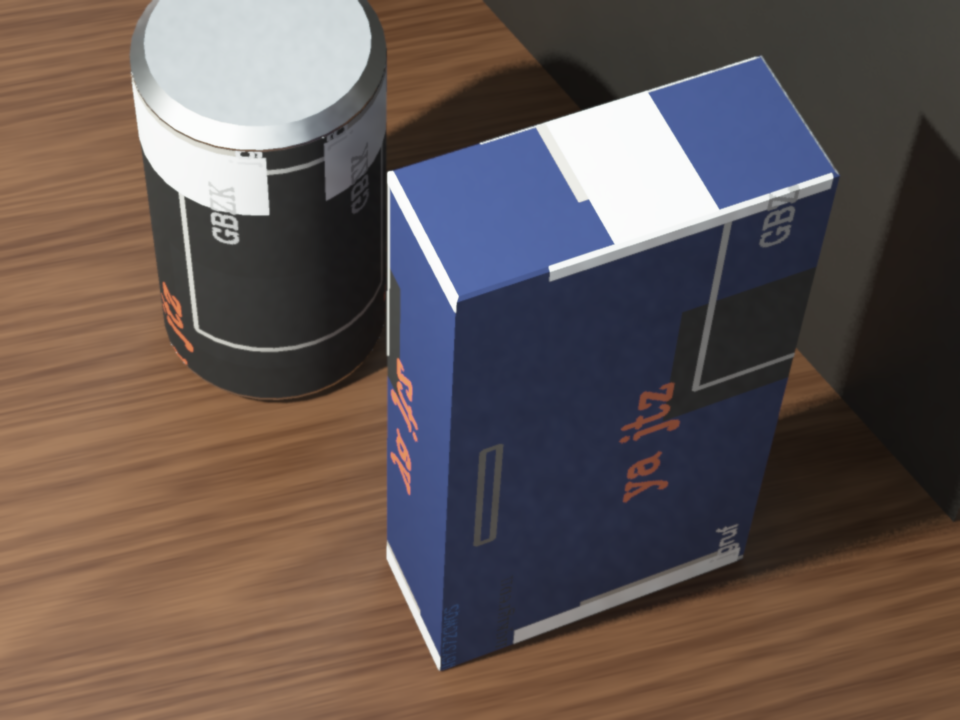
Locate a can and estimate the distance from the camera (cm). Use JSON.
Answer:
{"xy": [266, 186], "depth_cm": 60.2}

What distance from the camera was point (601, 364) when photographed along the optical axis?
0.55 metres

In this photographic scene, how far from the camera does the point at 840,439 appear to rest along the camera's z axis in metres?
0.69

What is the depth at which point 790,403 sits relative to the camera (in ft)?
2.28

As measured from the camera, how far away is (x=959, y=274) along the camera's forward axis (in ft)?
2.00

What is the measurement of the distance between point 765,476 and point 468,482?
14.4 centimetres

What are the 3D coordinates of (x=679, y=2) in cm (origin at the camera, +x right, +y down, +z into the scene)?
(5.7, -10.1, 66.9)

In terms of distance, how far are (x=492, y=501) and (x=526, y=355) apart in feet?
0.20

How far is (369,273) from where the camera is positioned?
2.170ft

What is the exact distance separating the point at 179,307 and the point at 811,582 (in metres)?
0.19

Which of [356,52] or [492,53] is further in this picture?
[492,53]

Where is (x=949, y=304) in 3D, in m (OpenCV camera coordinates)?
(0.124, -0.015, 0.621)

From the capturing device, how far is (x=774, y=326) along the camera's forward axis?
56.4 centimetres

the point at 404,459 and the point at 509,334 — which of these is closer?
the point at 509,334

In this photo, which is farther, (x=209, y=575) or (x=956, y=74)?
(x=209, y=575)

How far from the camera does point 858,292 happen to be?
25.94 inches

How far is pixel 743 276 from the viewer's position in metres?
0.54

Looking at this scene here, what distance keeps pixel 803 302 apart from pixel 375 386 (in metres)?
0.17
